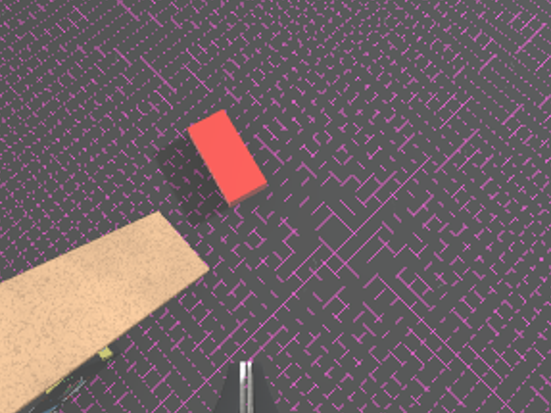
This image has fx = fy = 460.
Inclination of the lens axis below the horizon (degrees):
78
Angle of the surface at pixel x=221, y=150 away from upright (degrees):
90
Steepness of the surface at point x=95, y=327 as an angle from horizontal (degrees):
49
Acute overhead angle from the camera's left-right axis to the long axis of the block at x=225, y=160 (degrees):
60
